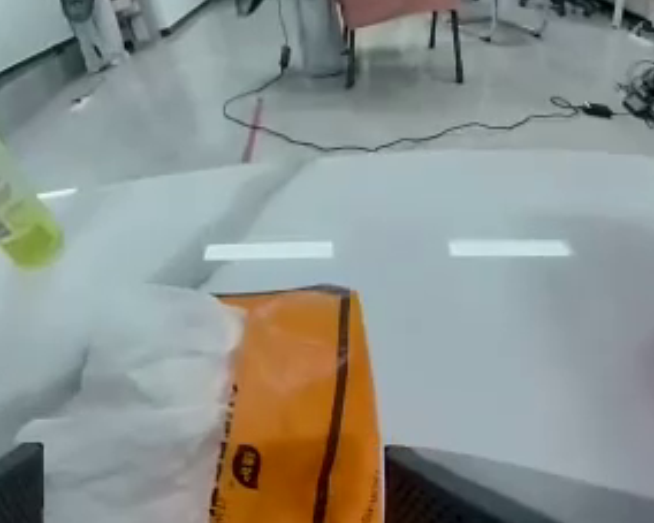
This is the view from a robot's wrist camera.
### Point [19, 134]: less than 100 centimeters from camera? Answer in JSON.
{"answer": false}

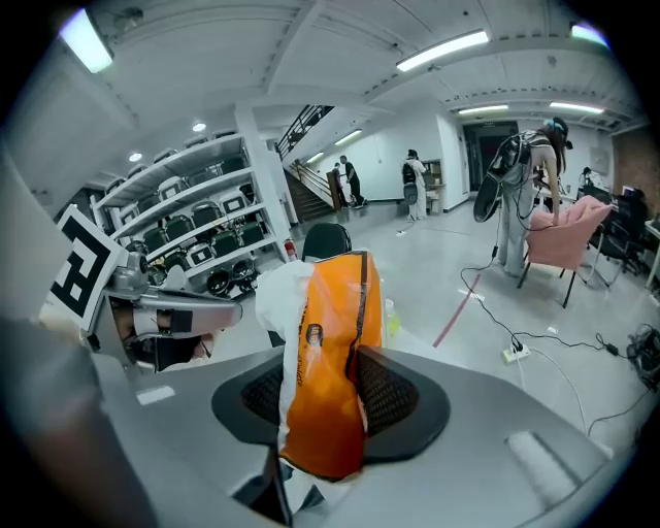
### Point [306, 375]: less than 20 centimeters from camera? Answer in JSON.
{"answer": true}

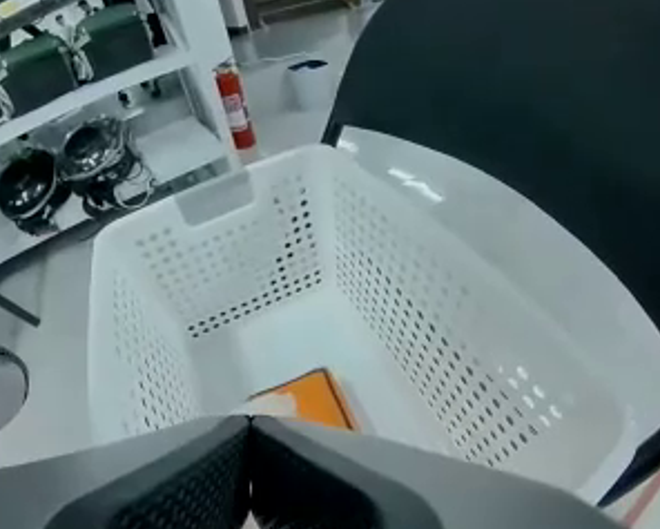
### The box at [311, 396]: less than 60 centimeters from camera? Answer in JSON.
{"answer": true}

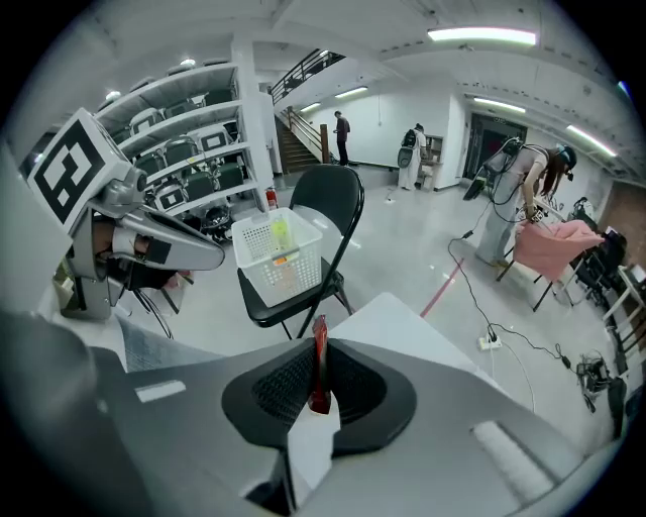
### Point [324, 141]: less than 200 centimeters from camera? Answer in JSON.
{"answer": false}

